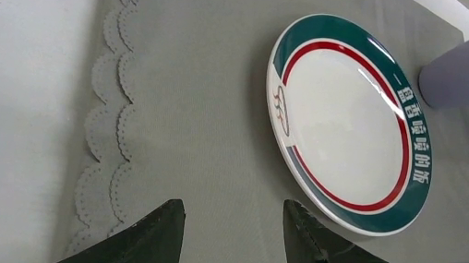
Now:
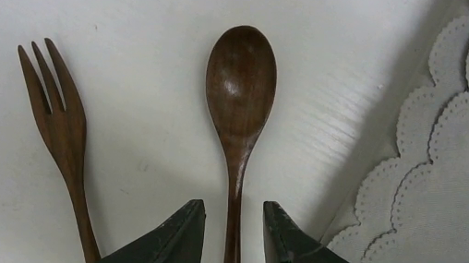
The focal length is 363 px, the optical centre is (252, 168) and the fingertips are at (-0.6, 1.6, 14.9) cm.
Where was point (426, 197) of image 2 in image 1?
[136, 188]
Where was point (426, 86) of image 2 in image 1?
[99, 106]
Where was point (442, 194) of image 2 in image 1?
[148, 182]
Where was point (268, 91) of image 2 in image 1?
out of view
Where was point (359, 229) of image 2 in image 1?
[90, 231]
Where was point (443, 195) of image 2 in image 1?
[149, 183]
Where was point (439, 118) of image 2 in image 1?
[119, 126]
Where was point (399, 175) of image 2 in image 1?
[106, 177]
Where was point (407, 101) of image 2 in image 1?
[88, 120]
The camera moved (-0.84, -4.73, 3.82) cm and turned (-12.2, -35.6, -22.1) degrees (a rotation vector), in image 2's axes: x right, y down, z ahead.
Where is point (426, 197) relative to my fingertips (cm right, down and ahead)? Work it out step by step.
Same point in image 1: (136, 188)
Lens distortion: small
Corrected for the turn = (136, 188) rotated by (12.2, 35.6, 22.1) degrees = (381, 108)
Shift in y = 108 - 197 = -89 px
Pixels from centre = 108 - 168 = -60 px
Depth = (focal length × move down - pixels from centre × move ahead) / shift = (363 × (-4.73) - (-60) × 3.82) / (-89) = (-1716.99 - (-229.2)) / (-89) = -1487.79 / (-89) = 16.7 cm
Right of the camera = (x - centre x) × depth / focal length = (426 - 252) × 16.7 / 363 = 8.0 cm
Down from the camera = (y - centre y) × depth / focal length = (197 - 168) × 16.7 / 363 = 1.3 cm
From the fingertips = (right, down, depth) - fingertips = (8.0, 1.3, 16.7) - (-0.6, 1.6, 14.9) = (8.6, -0.3, 1.8) cm
Between the fingers? no
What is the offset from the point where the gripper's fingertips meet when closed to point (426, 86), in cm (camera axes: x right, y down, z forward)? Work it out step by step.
Same point in image 1: (99, 106)
Lens distortion: small
Corrected for the turn = (99, 106) rotated by (12.2, 35.6, 22.1) degrees = (379, 14)
Shift in y = 14 - 86 = -72 px
Pixels from centre = 14 - 168 = -154 px
Depth = (focal length × move down - pixels from centre × move ahead) / shift = (363 × (-4.73) - (-154) × 3.82) / (-72) = (-1716.99 - (-588.28)) / (-72) = -1128.71 / (-72) = 15.7 cm
Right of the camera = (x - centre x) × depth / focal length = (426 - 252) × 15.7 / 363 = 7.5 cm
Down from the camera = (y - centre y) × depth / focal length = (86 - 168) × 15.7 / 363 = -3.5 cm
From the fingertips = (right, down, depth) - fingertips = (7.5, -3.5, 15.7) - (-0.6, 1.6, 14.9) = (8.1, -5.1, 0.8) cm
Between the fingers? no
